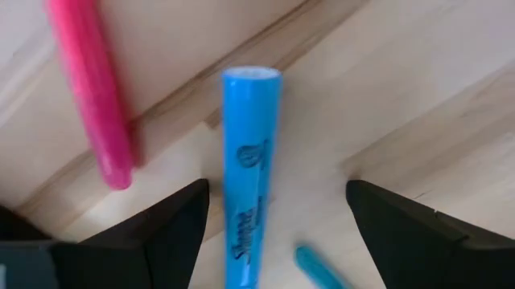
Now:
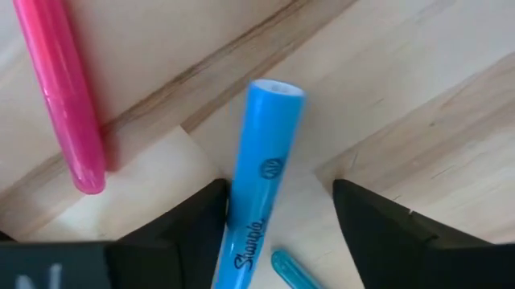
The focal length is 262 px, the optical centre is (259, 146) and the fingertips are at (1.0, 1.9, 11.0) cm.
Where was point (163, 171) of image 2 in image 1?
[188, 166]
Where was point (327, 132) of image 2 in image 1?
[345, 129]
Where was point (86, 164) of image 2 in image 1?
[113, 159]
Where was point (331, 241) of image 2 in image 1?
[354, 238]
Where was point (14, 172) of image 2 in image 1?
[47, 168]
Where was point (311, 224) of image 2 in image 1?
[334, 220]
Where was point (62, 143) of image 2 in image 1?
[91, 138]
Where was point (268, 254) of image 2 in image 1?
[290, 250]
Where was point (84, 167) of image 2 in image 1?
[111, 162]
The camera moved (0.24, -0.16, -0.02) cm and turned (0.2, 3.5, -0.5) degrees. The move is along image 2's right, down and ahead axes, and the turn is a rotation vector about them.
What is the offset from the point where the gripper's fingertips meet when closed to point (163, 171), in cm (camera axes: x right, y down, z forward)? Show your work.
In image 1: (188, 166)
Lens distortion: small
Corrected for the turn = (188, 166) rotated by (-0.2, -3.5, 0.5) degrees = (170, 167)
Disparity in x = 170 - 163 = 7 px, too small to triangulate
Estimated depth: about 10.4 cm
Right of the camera = (x - centre x) * depth / focal length = (163 - 259) * 10.4 / 262 = -3.8 cm
Down from the camera = (y - centre y) * depth / focal length = (171 - 146) * 10.4 / 262 = 1.0 cm
From the fingertips = (right, down, depth) - fingertips = (-3.8, 1.0, 10.4) - (1.0, 1.9, 11.0) = (-4.8, -0.9, -0.6) cm
Would closing now pinch that exact spot? maybe
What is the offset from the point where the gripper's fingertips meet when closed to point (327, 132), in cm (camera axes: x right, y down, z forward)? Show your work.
In image 1: (345, 129)
Lens distortion: small
Corrected for the turn = (345, 129) rotated by (-0.2, -3.5, 0.5) degrees = (328, 131)
Disparity in x = 328 - 327 = 1 px, too small to triangulate
Estimated depth: about 9.8 cm
Right of the camera = (x - centre x) * depth / focal length = (327 - 259) * 9.8 / 262 = 2.5 cm
Down from the camera = (y - centre y) * depth / focal length = (132 - 146) * 9.8 / 262 = -0.5 cm
From the fingertips = (right, down, depth) - fingertips = (2.5, -0.5, 9.8) - (1.0, 1.9, 11.0) = (1.5, -2.4, -1.2) cm
Would closing now pinch that exact spot? no
